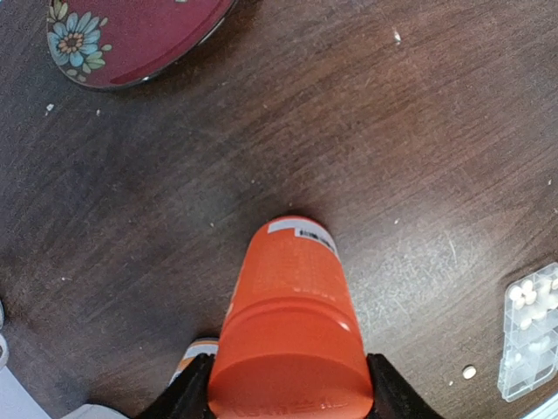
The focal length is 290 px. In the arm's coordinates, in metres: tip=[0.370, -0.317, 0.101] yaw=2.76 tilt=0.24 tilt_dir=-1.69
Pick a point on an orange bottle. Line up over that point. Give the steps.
Orange bottle: pixel (291, 358)
Where the gripper would land: (299, 274)
Error right in the picture: about 0.002 m
Error up in the picture: about 0.022 m (measured parallel to the ground, though from here the point appears below the landing spot)
Picture right, in the arm's axes = (cos(yaw), sin(yaw)) = (cos(2.76), sin(2.76)) = (-0.928, 0.372)
Picture up, in the arm's axes = (-sin(yaw), cos(yaw)) = (-0.372, -0.928)
Move = error right * picture right + error up * picture up = 0.002 * (-0.928, 0.372) + 0.022 * (-0.372, -0.928) = (-0.010, -0.020) m
Target = tip + move = (0.370, -0.317) + (-0.010, -0.020) = (0.360, -0.337) m
Length of the move = sqrt((-0.010)^2 + (-0.020)^2) = 0.022 m
Lined up to begin with (within 0.02 m)? 0.022 >= 0.02, so no
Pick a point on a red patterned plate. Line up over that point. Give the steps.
Red patterned plate: pixel (107, 44)
Where the gripper would land: (299, 274)
Error right in the picture: about -0.126 m
Error up in the picture: about 0.155 m
Picture right, in the arm's axes = (cos(yaw), sin(yaw)) = (cos(2.76), sin(2.76)) = (-0.928, 0.372)
Picture up, in the arm's axes = (-sin(yaw), cos(yaw)) = (-0.372, -0.928)
Move = error right * picture right + error up * picture up = -0.126 * (-0.928, 0.372) + 0.155 * (-0.372, -0.928) = (0.059, -0.191) m
Target = tip + move = (0.370, -0.317) + (0.059, -0.191) = (0.429, -0.508) m
Length of the move = sqrt(0.059^2 + (-0.191)^2) = 0.200 m
Lined up to begin with (within 0.02 m)? 0.200 >= 0.02, so no
